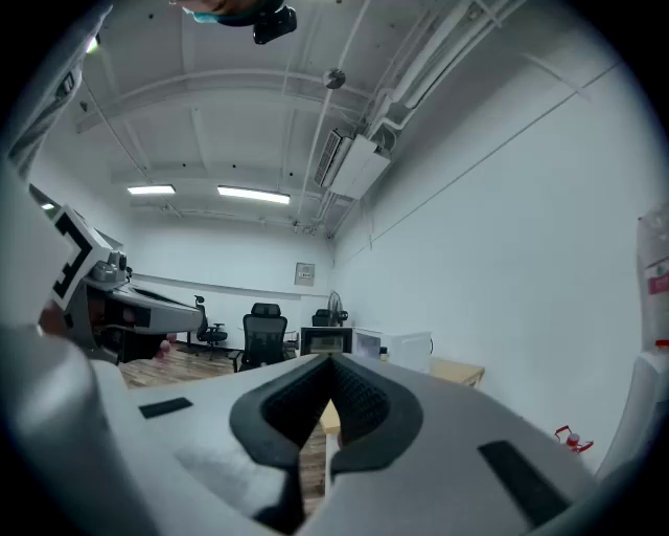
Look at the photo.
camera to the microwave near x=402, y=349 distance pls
67.0 cm
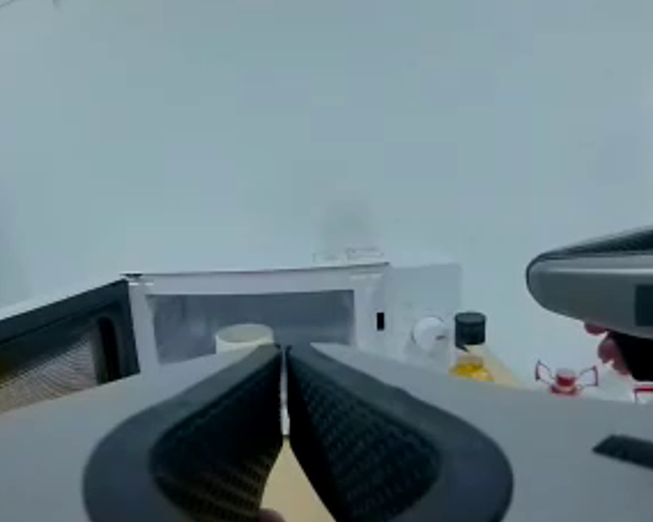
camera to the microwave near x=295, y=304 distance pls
69.1 cm
